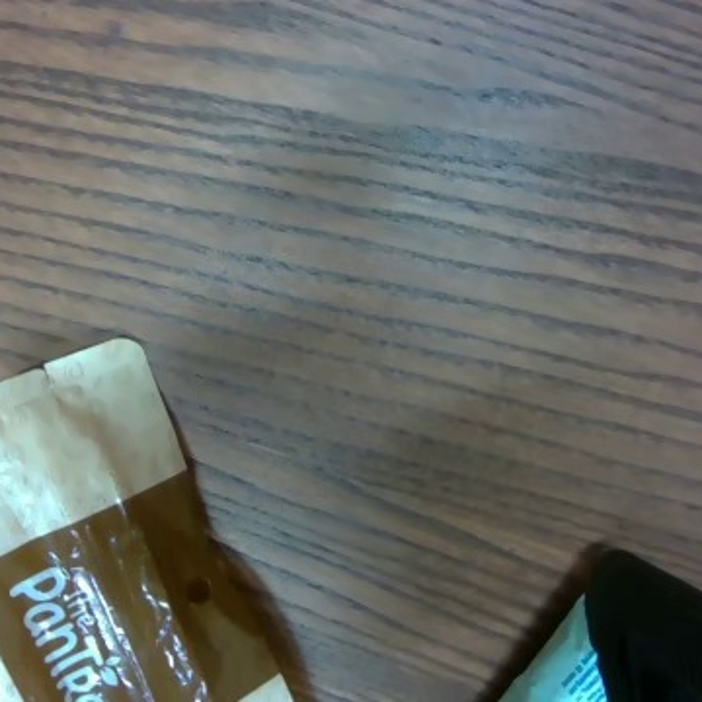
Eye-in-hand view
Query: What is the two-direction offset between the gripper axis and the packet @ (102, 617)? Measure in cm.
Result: You'd move 5.0 cm to the left and 6.6 cm down.
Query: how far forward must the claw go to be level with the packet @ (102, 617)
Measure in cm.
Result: 5.2 cm more.
